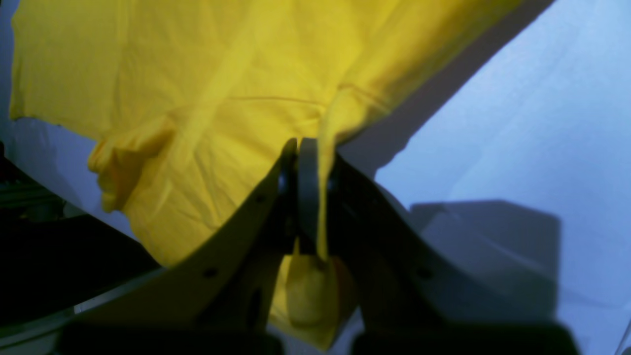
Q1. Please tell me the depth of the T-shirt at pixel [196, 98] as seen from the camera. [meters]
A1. 0.166

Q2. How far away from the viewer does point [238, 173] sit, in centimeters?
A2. 15.2

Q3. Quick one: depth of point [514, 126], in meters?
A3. 0.089

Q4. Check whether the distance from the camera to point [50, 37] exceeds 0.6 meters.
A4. no

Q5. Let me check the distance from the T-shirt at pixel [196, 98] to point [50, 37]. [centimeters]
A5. 23.5

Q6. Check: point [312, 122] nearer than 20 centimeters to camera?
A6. yes

